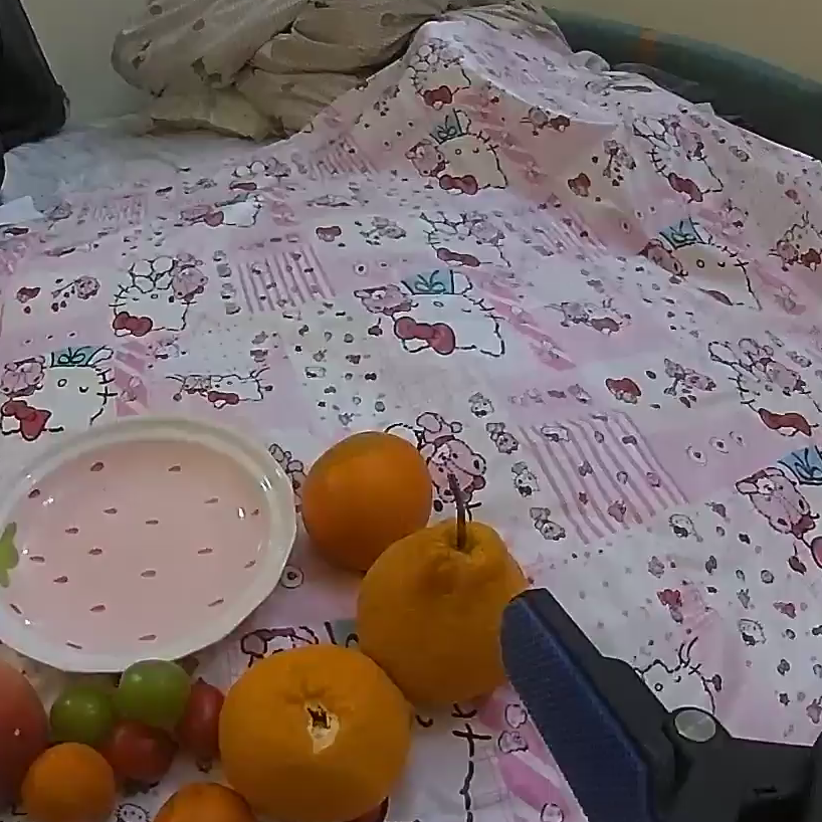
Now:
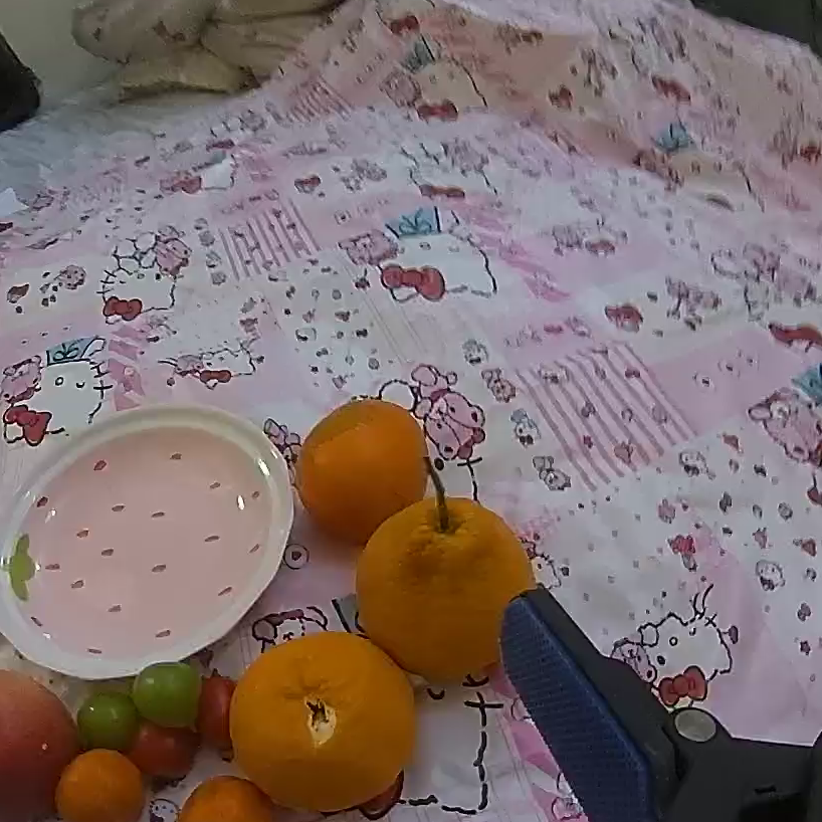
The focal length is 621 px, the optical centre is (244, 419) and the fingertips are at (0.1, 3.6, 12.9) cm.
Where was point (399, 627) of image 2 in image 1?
[401, 645]
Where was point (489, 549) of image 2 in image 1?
[499, 572]
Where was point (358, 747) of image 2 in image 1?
[357, 757]
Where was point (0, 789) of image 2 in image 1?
out of view
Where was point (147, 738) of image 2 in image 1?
[124, 737]
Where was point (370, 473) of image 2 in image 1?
[378, 498]
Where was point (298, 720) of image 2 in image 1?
[297, 725]
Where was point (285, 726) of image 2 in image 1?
[284, 729]
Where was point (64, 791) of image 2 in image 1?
[33, 782]
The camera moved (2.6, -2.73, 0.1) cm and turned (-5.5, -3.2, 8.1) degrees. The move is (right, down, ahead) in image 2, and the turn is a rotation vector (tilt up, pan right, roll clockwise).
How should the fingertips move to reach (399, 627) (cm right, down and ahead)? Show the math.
Match in image 1: (401, 645)
Lens distortion: significant, but it mostly cancels in the depth
With the camera's turn undone = (401, 645) rotated by (5.5, 3.2, -8.1) degrees = (459, 557)
Shift in y = 557 - 627 = -70 px
Pixels from centre = 557 - 419 = 138 px
Depth = (focal length * move down - pixels from centre * move ahead) / shift = (621 * (-2.73) - 138 * 0.1) / (-70) = (-1695.33 - 13.8) / (-70) = -1709.13 / (-70) = 24.4 cm
Right of the camera ≈ 6.5 cm
Down from the camera ≈ 8.7 cm
Offset = (right, down, depth) - fingertips = (6.5, 8.7, 24.4) - (0.1, 3.6, 12.9) = (6.4, 5.1, 11.5) cm
Would the fingertips close on that exact spot? no
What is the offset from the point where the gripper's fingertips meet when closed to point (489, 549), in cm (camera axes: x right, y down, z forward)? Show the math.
Match in image 1: (499, 572)
Lens distortion: significant, but it mostly cancels in the depth
With the camera's turn undone = (499, 572) rotated by (5.5, 3.2, -8.1) degrees = (551, 473)
Shift in y = 473 - 549 = -76 px
Pixels from centre = 473 - 419 = 54 px
Depth = (focal length * move down - pixels from centre * move ahead) / shift = (621 * (-2.73) - 54 * 0.1) / (-76) = (-1695.33 - 5.4) / (-76) = -1700.73 / (-76) = 22.4 cm
Right of the camera ≈ 9.6 cm
Down from the camera ≈ 5.1 cm
Offset = (right, down, depth) - fingertips = (9.6, 5.1, 22.4) - (0.1, 3.6, 12.9) = (9.5, 1.5, 9.5) cm
Would the fingertips close on that exact spot? no
